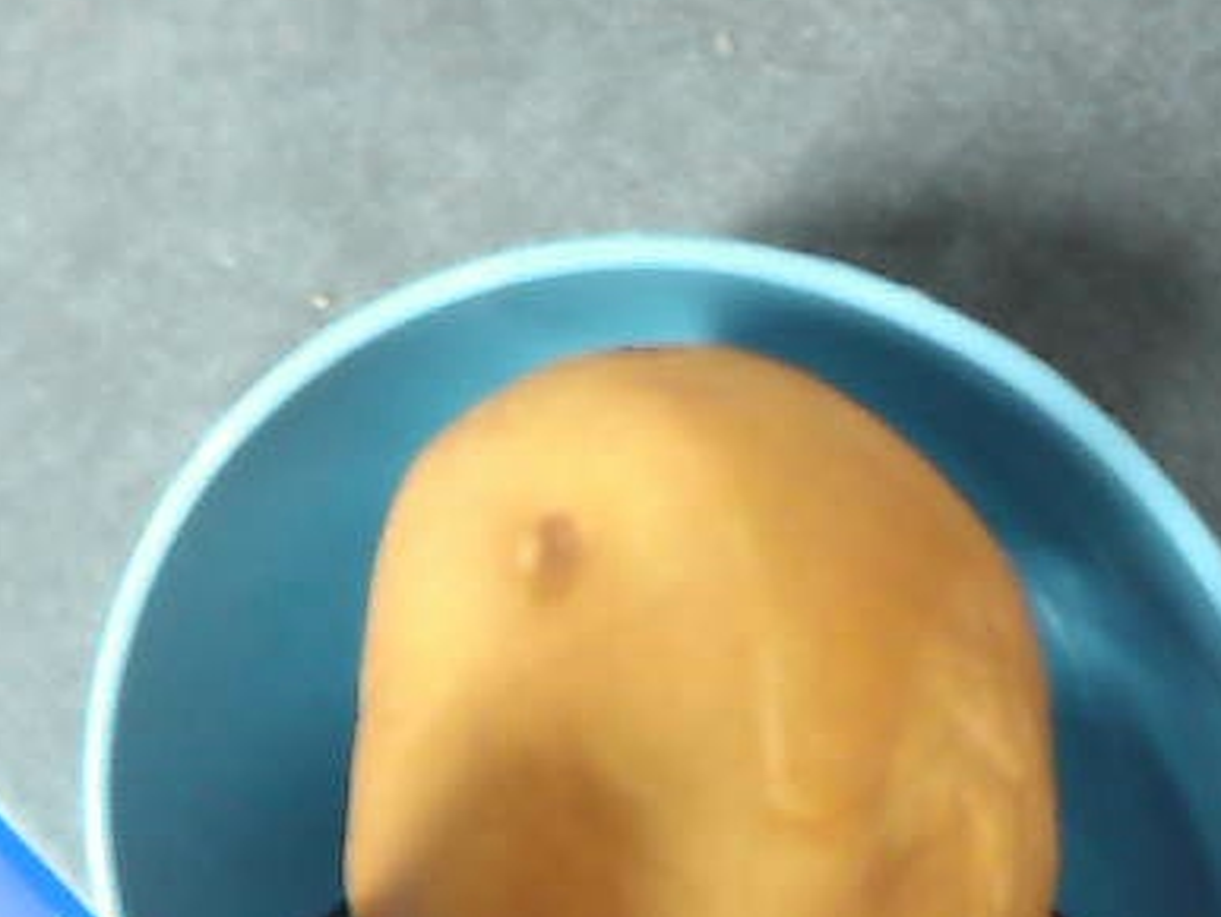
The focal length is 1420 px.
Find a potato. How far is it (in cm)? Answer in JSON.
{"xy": [700, 839], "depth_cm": 9.2}
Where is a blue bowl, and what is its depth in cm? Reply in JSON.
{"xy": [229, 649], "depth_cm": 14.7}
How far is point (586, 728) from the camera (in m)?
0.094
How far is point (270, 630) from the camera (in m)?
0.150
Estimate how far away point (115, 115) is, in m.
0.184
